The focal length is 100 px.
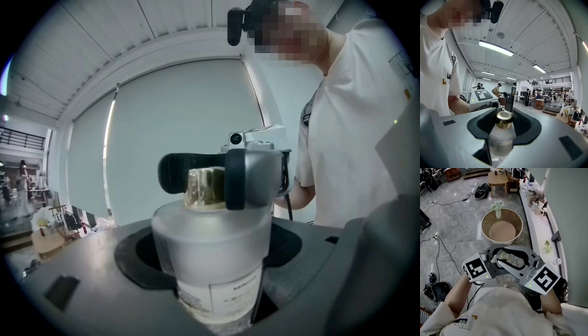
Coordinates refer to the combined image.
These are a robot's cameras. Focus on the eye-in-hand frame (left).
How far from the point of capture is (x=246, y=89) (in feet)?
2.81

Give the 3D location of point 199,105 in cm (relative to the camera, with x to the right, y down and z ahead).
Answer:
(-11.3, -58.6, 85.9)

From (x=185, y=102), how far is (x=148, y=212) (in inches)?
45.07

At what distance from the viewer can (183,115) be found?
2.815ft

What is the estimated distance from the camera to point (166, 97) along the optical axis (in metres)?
0.88

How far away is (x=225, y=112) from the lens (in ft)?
2.78

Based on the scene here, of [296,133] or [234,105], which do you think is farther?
[234,105]

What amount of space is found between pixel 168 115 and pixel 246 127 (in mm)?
751

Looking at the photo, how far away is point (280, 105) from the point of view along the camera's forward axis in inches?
23.26

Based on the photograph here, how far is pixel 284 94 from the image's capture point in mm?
582

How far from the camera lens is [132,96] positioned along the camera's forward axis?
0.89 metres

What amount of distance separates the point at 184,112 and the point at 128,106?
30.88 inches

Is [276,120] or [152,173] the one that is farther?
[152,173]

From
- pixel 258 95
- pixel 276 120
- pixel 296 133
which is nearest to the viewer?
pixel 296 133

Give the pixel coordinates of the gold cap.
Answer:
[203,189]

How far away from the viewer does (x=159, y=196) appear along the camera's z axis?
0.82 metres

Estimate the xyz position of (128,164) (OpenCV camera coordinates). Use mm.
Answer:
(-854, -26, 849)

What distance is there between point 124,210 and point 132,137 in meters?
0.80
